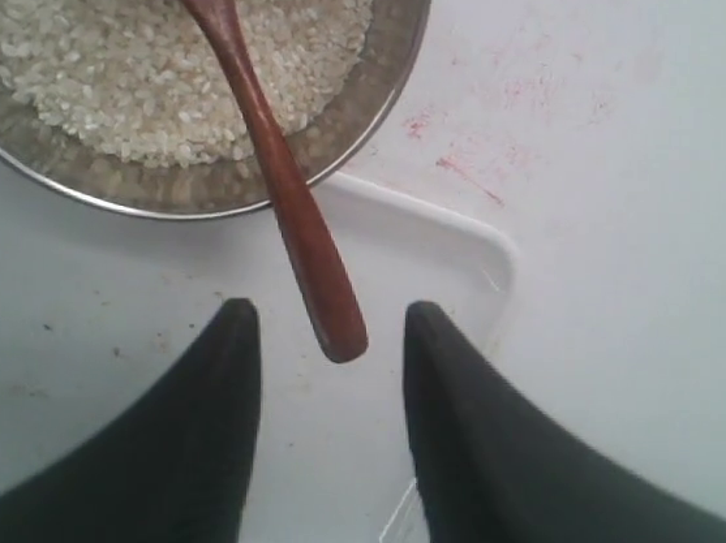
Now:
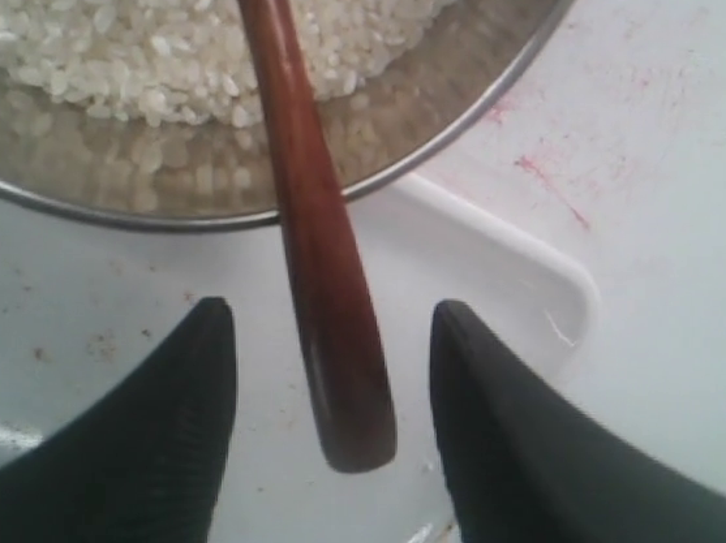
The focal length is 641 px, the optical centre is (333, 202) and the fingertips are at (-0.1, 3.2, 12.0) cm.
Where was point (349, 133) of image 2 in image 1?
[310, 153]
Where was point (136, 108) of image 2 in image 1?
[173, 158]
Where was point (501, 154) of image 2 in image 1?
[425, 159]
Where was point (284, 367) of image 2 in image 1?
[297, 343]
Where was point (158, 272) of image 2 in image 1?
[195, 279]
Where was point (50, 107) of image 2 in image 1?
[120, 166]
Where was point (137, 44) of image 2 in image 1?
[170, 119]
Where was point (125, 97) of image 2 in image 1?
[166, 152]
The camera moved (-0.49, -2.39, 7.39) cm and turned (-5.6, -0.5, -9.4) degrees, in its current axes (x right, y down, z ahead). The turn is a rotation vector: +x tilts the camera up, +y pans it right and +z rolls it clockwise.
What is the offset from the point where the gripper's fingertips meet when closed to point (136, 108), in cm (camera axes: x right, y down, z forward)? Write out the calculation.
Same point in image 1: (173, 158)
Lens distortion: small
With the camera's turn undone = (173, 158) rotated by (5.6, 0.5, 9.4) degrees = (191, 69)
Shift in x = 191 − 136 = 55 px
Pixels from centre = 191 − 333 = -142 px
Depth = (focal length × move right − pixels from centre × move ahead) / shift = (641 × (-0.49) − (-142) × 7.39) / 55 = (-314.09 − (-1049.38)) / 55 = 735.29 / 55 = 13.4 cm
Right of the camera = (x − centre x) × depth / focal length = (136 − 333) × 13.4 / 641 = -4.1 cm
Down from the camera = (y − centre y) × depth / focal length = (108 − 202) × 13.4 / 641 = -2.0 cm
From the fingertips = (right, down, depth) − fingertips = (-4.1, -2.0, 13.4) − (-0.1, 3.2, 12.0) = (-4.0, -5.2, 1.4) cm
Would closing now pinch that exact spot? no
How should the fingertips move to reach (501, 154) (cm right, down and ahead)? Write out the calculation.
Same point in image 1: (425, 159)
Lens distortion: small
With the camera's turn undone = (425, 159) rotated by (5.6, 0.5, 9.4) degrees = (443, 112)
Shift in x = 443 − 501 = -58 px
Pixels from centre = 443 − 333 = 110 px
Depth = (focal length × move right − pixels from centre × move ahead) / shift = (641 × (-0.49) − 110 × 7.39) / (-58) = (-314.09 − 812.9) / (-58) = -1126.99 / (-58) = 19.4 cm
Right of the camera = (x − centre x) × depth / focal length = (501 − 333) × 19.4 / 641 = 5.1 cm
Down from the camera = (y − centre y) × depth / focal length = (154 − 202) × 19.4 / 641 = -1.5 cm
From the fingertips = (right, down, depth) − fingertips = (5.1, -1.5, 19.4) − (-0.1, 3.2, 12.0) = (5.2, -4.7, 7.4) cm
Would closing now pinch that exact spot? no
